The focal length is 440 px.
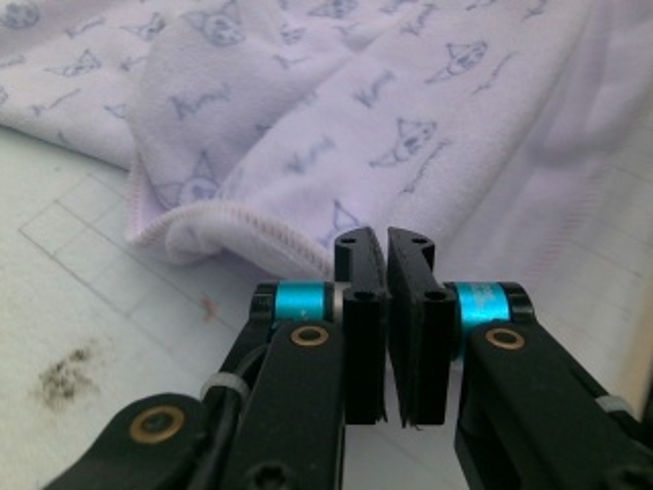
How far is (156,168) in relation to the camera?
7.22 inches

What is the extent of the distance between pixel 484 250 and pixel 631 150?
0.411ft

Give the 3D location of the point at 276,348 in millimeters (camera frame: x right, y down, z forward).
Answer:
(-8, 16, 68)

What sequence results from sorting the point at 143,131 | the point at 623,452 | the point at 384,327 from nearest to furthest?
the point at 623,452, the point at 384,327, the point at 143,131

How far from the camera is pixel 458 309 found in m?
0.081

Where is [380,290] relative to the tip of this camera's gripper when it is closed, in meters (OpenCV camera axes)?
(-0.003, 0.002, -0.029)

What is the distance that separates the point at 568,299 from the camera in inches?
7.08

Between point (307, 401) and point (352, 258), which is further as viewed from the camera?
point (352, 258)

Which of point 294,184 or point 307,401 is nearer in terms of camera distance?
point 307,401

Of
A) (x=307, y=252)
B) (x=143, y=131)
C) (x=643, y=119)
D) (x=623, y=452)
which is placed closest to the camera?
(x=623, y=452)

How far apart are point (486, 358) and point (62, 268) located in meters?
0.181

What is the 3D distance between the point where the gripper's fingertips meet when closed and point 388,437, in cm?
7.0

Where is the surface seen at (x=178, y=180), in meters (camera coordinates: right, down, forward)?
(-0.061, -0.027, 0.184)

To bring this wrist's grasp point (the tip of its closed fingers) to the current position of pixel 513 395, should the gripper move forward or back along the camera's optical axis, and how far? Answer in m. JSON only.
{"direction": "back", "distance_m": 0.054}

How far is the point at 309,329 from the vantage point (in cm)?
7.3

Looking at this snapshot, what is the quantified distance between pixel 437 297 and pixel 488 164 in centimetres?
8.0

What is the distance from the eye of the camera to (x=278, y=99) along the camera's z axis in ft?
0.611

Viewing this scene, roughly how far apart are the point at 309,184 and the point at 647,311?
14.8 cm

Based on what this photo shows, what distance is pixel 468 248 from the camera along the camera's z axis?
6.78 inches

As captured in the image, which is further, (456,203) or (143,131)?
(143,131)

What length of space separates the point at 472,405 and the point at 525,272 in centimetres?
12.7

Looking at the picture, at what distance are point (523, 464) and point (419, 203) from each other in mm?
94

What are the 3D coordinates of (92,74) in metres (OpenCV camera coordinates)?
(-0.134, -0.098, 0.254)

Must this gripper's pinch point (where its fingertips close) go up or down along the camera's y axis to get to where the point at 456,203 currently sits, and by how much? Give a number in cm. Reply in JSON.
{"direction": "up", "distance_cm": 1.9}

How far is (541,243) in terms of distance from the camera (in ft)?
0.609

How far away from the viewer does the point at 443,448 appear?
14.8 cm

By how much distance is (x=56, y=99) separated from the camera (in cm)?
23.5
